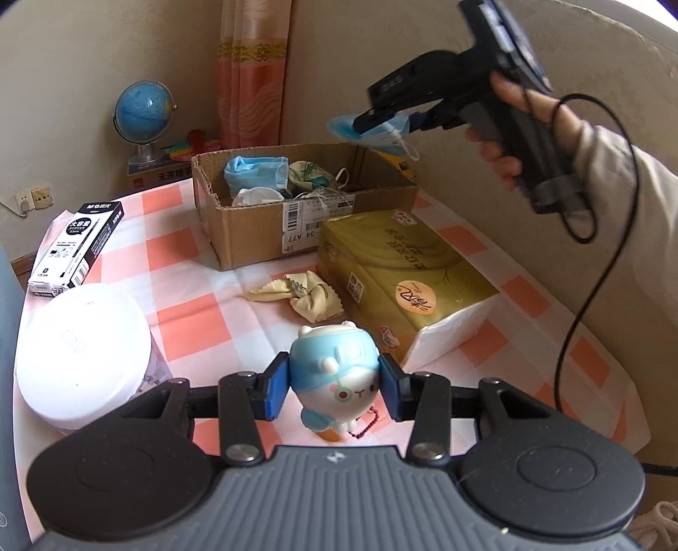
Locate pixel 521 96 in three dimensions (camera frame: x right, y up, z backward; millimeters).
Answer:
(124, 126, -155)

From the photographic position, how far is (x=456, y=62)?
172 millimetres

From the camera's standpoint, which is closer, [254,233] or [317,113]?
[254,233]

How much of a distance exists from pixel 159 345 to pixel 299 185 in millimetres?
217

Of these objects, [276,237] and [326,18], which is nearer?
[276,237]

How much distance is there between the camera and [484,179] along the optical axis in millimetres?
395

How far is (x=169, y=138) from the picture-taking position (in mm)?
994

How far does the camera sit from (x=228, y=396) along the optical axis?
8.3 centimetres

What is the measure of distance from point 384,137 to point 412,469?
0.29m

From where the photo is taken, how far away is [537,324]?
0.29 metres

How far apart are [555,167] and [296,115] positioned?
2.471 feet

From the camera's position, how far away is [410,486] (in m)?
0.05

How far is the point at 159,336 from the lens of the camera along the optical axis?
0.23 metres

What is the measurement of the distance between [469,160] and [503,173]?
23.4 cm

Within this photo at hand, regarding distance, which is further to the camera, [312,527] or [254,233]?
[254,233]

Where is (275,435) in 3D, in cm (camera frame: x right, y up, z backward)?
(-3.9, -9.7, -18.6)

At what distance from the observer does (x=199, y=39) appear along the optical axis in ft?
2.61

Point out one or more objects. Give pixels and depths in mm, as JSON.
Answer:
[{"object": "crumpled yellow cloth", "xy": [299, 294], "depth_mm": 252}, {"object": "gold tissue pack", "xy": [402, 271], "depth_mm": 226}, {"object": "globe", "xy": [144, 114], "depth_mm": 729}, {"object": "patterned pouch", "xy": [307, 175], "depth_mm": 332}, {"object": "black pen box", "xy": [76, 249], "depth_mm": 253}, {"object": "white round lid", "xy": [85, 351], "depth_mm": 131}]
